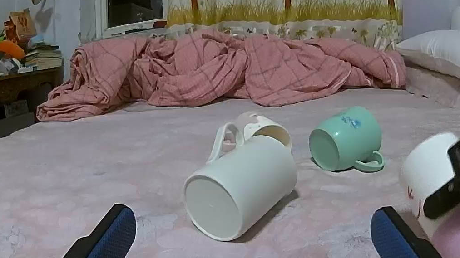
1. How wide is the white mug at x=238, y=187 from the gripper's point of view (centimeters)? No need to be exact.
About 7 cm.
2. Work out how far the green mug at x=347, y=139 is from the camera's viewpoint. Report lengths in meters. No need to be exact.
Close to 0.39 m.
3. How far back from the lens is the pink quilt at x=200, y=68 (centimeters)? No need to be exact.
101 cm.
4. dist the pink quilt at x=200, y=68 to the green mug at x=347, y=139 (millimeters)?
About 738 mm apart.
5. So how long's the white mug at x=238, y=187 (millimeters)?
My estimate is 129 mm.
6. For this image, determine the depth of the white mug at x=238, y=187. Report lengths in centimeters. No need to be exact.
Close to 24 cm.
